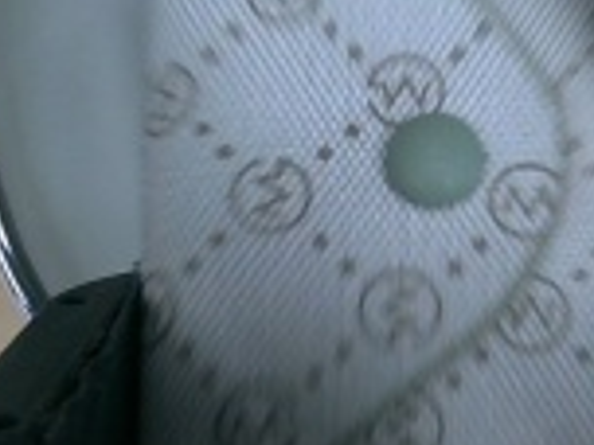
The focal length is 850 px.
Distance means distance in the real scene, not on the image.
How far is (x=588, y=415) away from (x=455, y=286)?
1.9cm

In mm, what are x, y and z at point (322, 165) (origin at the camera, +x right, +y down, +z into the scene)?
(3, -6, 87)

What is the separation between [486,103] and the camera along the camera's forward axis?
0.285 ft

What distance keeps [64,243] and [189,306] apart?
0.137 ft

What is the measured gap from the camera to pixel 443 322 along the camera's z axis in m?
0.085

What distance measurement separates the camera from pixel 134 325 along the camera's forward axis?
87mm

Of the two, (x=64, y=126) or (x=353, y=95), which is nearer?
(x=353, y=95)

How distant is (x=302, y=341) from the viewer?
0.085 meters

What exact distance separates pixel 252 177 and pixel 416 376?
0.026m

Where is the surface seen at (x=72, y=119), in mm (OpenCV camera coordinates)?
(-32, -15, 124)

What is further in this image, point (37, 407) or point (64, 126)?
point (64, 126)

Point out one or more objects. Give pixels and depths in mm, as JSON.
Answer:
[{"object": "round chrome-rimmed dish", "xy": [52, 40], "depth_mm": 122}, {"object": "grey patterned pouch", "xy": [369, 294], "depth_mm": 85}]

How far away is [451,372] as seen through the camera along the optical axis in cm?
8.5

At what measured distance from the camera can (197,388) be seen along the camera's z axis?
8.6 cm

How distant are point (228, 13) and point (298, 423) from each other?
0.043 m

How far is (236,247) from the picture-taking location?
0.284 ft

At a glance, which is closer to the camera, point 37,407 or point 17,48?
point 37,407

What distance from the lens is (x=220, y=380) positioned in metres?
0.085
